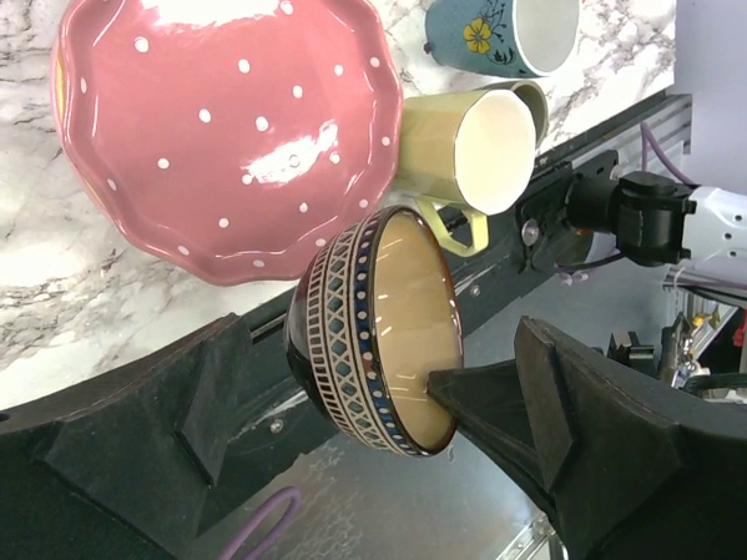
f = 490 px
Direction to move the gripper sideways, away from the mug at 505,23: left.
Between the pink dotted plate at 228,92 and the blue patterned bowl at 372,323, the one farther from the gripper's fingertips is the pink dotted plate.
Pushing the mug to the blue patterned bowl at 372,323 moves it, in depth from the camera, closer
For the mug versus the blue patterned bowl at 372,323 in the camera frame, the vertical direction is up.
